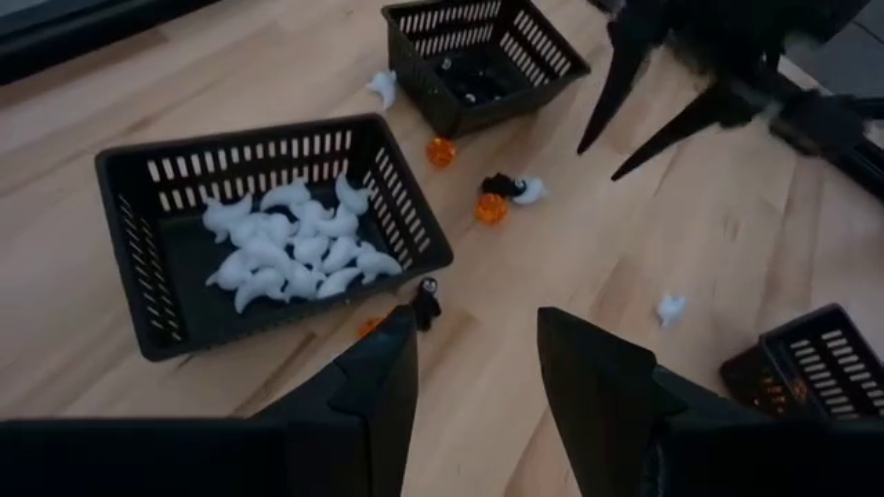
Centering the claw on the small white ghost at pixel 381,84 means moving it 0.064 meters to the left and 0.059 meters up.
The forward offset of the small white ghost at pixel 381,84 from the gripper's fingertips along the tool axis is 0.295 meters.
